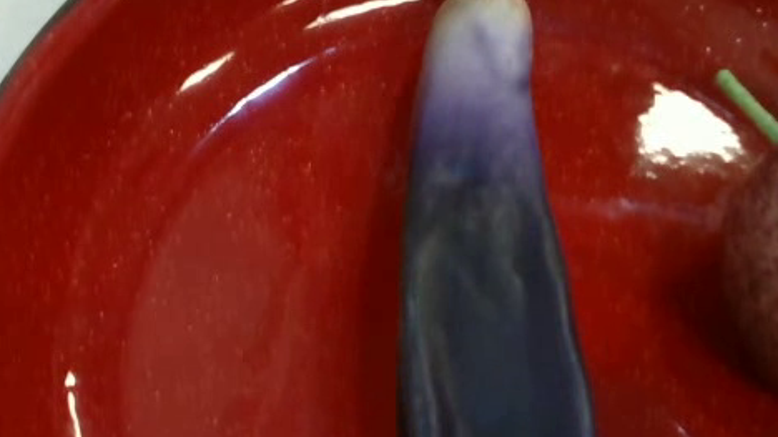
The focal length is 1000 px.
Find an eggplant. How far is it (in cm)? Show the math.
Position in the image: (494, 392)
Opposite edges: (403, 323), (569, 299)
Apparent span = √((569 - 403)² + (323 - 299)²) = 168 px
Actual span ≈ 3.0 cm
Depth = focal length × actual span / apparent span = 1000 × 3.0 / 168 = 17.9 cm
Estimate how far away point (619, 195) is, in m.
0.238
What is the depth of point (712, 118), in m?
0.241
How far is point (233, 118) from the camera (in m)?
0.246
